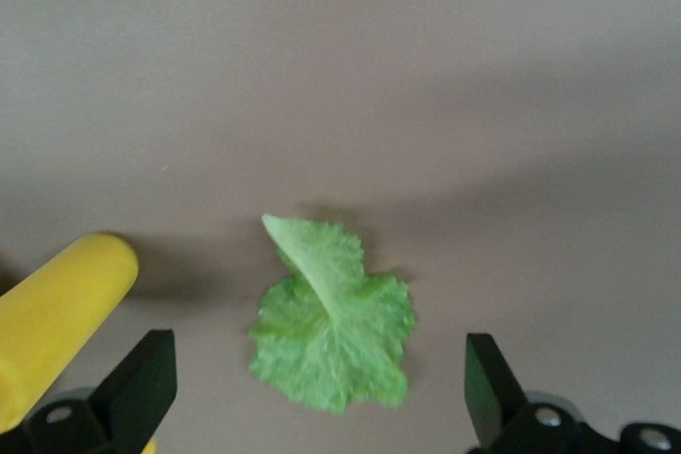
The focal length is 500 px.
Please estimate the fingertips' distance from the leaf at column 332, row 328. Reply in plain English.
From the end effector fingertips to the leaf at column 332, row 328 it is 17.8 centimeters.
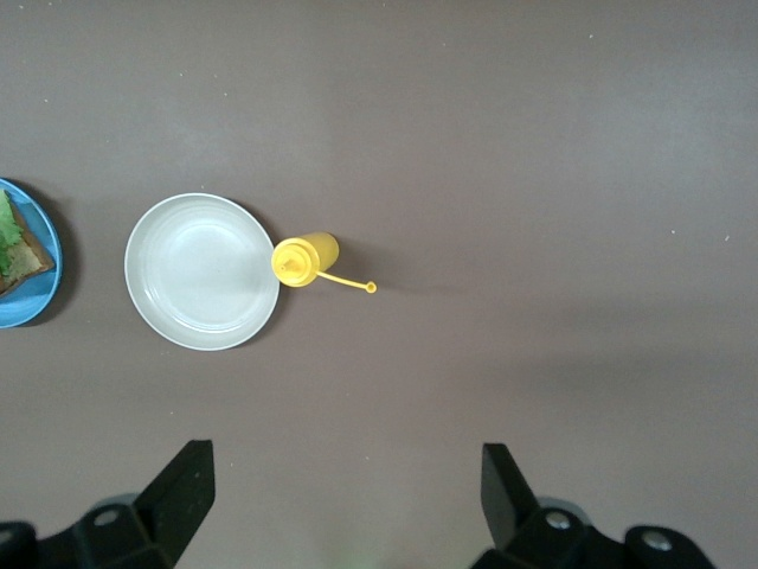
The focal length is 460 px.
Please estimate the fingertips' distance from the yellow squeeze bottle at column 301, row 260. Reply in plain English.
From the end effector fingertips to the yellow squeeze bottle at column 301, row 260 it is 28.9 centimeters.
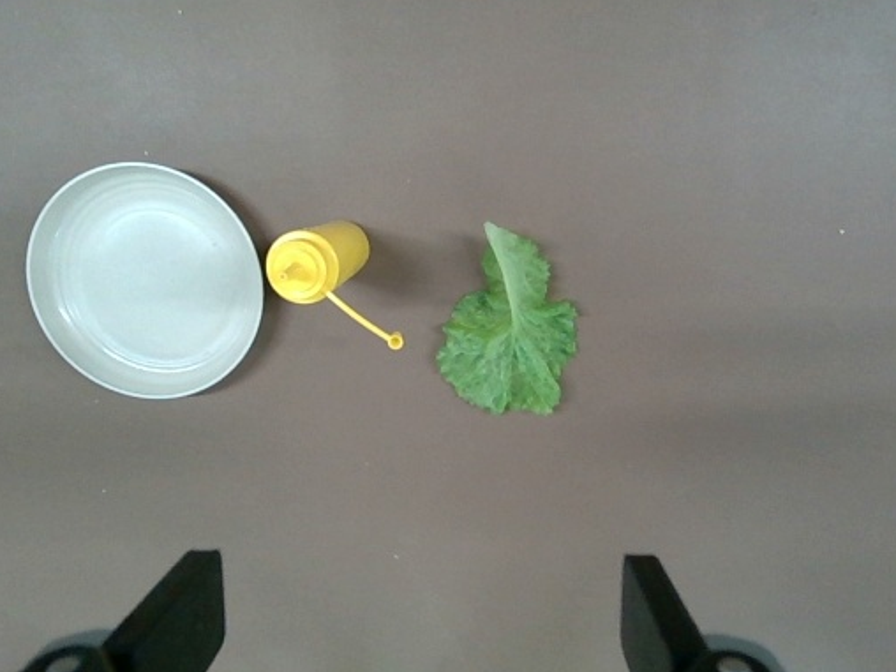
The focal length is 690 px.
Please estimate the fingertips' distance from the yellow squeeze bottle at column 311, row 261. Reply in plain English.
From the end effector fingertips to the yellow squeeze bottle at column 311, row 261 it is 29.7 centimeters.
